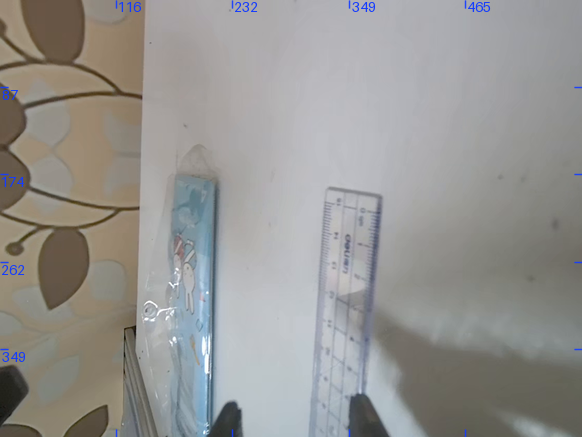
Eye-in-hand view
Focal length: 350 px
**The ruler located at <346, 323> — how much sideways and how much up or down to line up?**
Right: 1.9 centimetres; up: 0.5 centimetres.

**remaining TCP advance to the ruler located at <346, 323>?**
3.1 centimetres.

